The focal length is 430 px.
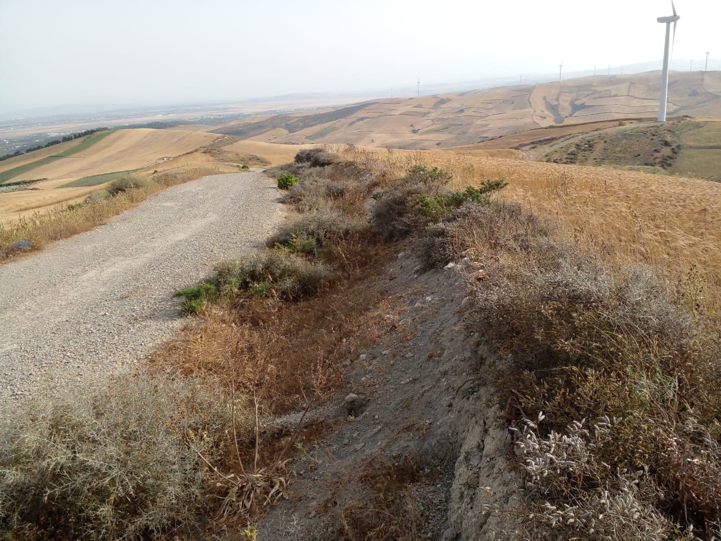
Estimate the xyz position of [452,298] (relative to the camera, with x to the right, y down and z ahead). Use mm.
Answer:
(1081, 336, 5043)

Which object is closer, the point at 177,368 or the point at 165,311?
the point at 177,368

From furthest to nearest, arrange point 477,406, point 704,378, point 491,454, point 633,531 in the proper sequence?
point 477,406, point 491,454, point 704,378, point 633,531

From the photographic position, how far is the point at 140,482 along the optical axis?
9.64 feet

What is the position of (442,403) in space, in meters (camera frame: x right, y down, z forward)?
(0.66, 1.07, 3.45)

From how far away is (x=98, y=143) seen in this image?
64375 mm

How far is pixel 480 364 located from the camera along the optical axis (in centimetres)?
326

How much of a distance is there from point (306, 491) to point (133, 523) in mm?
1197

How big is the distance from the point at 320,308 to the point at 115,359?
2.94 metres

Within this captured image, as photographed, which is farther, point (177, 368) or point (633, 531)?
point (177, 368)

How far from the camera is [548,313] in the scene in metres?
2.54

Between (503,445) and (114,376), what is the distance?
4.56m

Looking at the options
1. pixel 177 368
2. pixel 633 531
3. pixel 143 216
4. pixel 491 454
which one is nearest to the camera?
pixel 633 531

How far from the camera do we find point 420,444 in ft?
10.6

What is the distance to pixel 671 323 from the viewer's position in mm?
2348

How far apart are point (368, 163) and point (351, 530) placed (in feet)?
47.8

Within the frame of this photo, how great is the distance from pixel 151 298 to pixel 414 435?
5975mm

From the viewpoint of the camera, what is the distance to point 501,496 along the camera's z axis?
7.03ft

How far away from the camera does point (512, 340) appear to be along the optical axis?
2.73 m

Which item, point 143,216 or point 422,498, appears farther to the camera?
point 143,216

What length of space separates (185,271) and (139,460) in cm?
631

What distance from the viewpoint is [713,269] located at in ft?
13.1

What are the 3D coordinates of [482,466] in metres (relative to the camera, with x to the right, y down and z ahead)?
(0.71, 1.14, 2.48)
